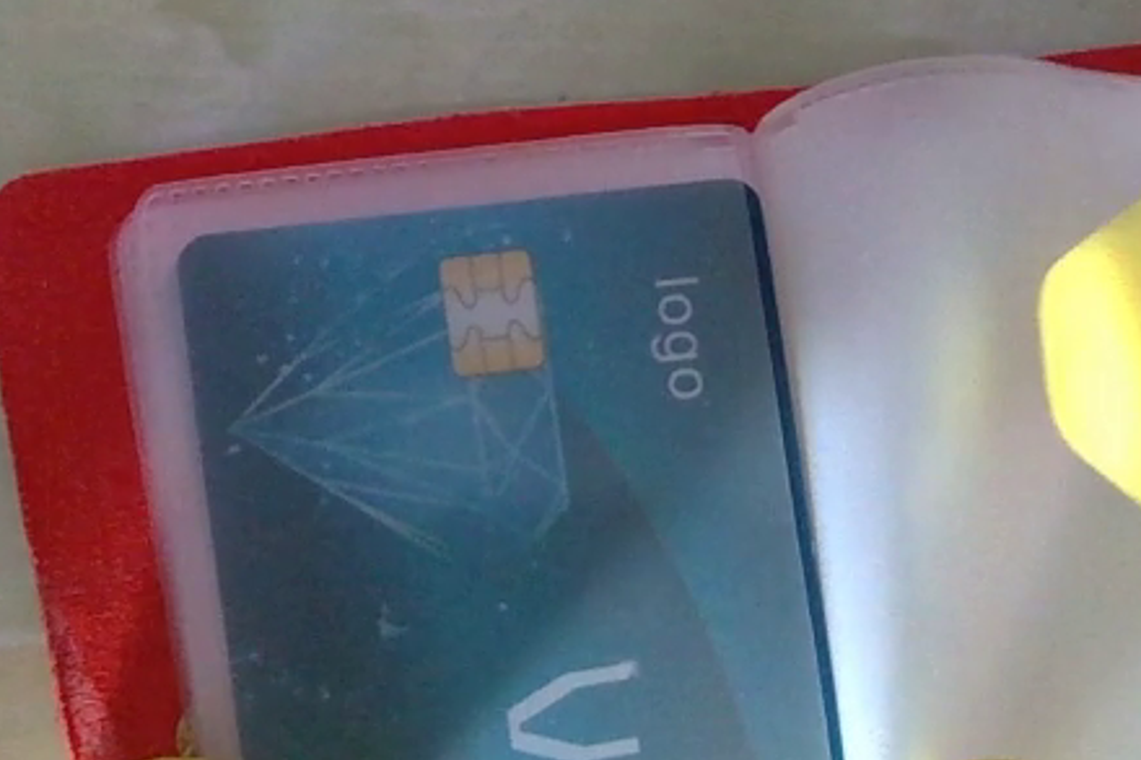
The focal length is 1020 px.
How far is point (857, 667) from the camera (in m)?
0.10
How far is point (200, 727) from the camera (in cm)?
9.2
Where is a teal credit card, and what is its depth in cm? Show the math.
Position in the image: (519, 577)
Edges: (232, 682), (818, 608)
Size in the image = √((818 − 232)² + (682 − 608)²) = 591 px
Physical size ≈ 5.6 cm
Depth = focal length × physical size ÷ size in the image = 1020 × 5.6 ÷ 591 = 9.7 cm
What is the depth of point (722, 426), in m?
0.10
